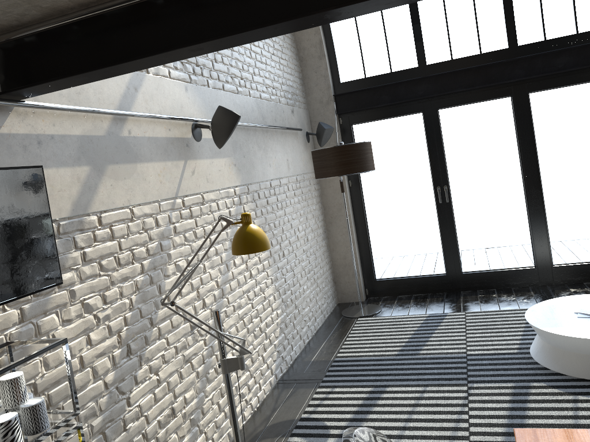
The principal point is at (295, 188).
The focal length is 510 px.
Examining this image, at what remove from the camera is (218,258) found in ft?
12.1

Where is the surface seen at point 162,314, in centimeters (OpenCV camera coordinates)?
(-77, 73, 294)

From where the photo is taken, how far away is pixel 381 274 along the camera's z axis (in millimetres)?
7803

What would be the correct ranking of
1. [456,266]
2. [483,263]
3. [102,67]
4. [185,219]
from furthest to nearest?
1. [483,263]
2. [456,266]
3. [185,219]
4. [102,67]

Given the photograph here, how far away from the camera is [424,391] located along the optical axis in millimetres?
3783

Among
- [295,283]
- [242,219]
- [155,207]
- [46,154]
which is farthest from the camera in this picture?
[295,283]

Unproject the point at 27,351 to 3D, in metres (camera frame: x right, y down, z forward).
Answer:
(-1.08, 0.66, 2.06)

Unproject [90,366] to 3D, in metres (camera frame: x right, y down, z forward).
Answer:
(-0.95, 0.83, 2.37)

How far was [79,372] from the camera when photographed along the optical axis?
2309 millimetres

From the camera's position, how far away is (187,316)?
319cm

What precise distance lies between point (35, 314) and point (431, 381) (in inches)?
116

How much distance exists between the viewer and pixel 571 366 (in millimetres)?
3682

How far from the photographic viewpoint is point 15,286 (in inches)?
62.9

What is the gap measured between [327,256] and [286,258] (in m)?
1.50

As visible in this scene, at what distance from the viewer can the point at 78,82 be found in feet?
6.61

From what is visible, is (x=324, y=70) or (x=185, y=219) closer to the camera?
(x=185, y=219)

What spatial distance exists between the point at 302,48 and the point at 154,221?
3.98 m

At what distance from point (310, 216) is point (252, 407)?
252 centimetres

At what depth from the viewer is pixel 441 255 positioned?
335 inches

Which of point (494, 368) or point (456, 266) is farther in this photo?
point (456, 266)

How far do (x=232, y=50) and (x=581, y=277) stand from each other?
460 centimetres

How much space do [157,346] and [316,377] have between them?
1.91 meters

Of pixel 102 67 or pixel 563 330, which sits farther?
pixel 563 330
